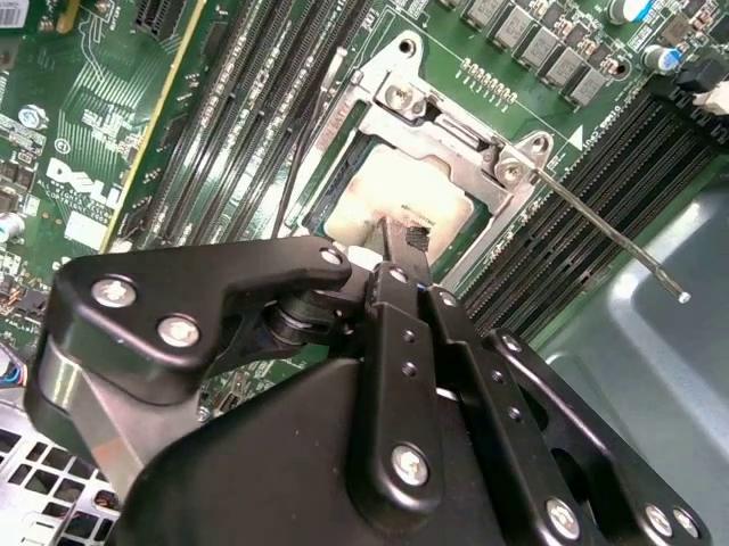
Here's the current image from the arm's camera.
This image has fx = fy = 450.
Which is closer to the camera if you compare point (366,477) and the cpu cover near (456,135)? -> Point (366,477).
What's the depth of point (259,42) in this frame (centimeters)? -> 13.6 cm.
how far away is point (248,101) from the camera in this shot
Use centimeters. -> 14.4 cm.
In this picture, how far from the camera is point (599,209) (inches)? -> 6.5 in.
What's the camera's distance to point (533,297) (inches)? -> 7.2 in.
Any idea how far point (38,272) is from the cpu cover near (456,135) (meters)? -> 0.168 m.
